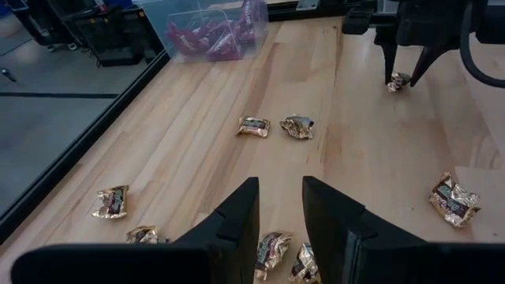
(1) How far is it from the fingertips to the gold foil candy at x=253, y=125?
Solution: I'd put it at 26.8 centimetres.
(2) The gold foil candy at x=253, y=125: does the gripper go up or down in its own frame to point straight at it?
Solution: Shift down.
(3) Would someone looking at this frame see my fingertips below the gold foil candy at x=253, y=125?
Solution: Yes.
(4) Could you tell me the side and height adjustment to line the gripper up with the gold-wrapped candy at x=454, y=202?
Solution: Just 17.9 centimetres right and 7.8 centimetres down.
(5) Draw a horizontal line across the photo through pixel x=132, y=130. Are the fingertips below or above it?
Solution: In the photo, the fingertips are below pixel x=132, y=130.
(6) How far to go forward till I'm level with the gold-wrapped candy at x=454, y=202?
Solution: 11.0 centimetres.
